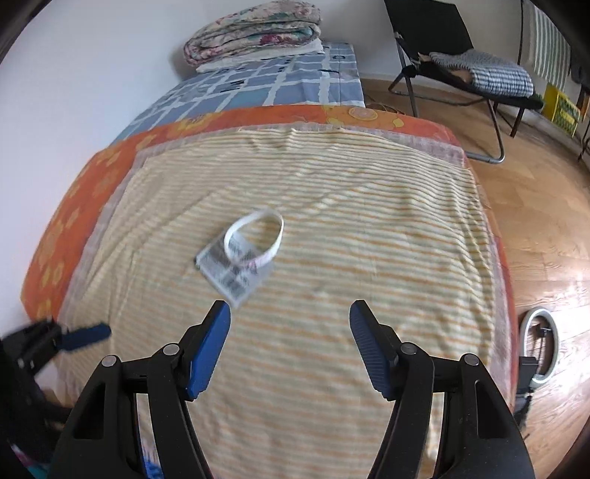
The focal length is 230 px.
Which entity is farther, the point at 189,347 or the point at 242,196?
the point at 242,196

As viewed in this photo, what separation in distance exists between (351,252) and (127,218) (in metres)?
0.34

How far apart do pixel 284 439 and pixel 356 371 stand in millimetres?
90

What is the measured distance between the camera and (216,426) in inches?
5.84

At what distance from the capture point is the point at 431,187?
10.44 inches

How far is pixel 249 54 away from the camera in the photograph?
2.855ft

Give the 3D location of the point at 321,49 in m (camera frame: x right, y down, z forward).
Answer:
(0.140, -0.965, 0.855)

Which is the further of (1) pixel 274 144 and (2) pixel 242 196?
(1) pixel 274 144

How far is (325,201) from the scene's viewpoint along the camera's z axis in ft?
0.87

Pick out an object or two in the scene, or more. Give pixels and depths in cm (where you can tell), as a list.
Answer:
- label (231, 273): 23.0 cm
- white ring light (540, 348)

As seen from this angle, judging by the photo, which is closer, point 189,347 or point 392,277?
point 189,347

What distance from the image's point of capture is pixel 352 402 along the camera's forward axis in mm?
153

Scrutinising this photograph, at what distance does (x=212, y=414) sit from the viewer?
0.15 metres

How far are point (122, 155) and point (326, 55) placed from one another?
0.94 metres

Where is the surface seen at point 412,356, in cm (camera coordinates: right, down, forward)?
(4.3, 4.2, 6.7)

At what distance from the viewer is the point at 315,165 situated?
302 millimetres

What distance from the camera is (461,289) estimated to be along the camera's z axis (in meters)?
0.19

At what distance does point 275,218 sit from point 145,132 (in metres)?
0.60
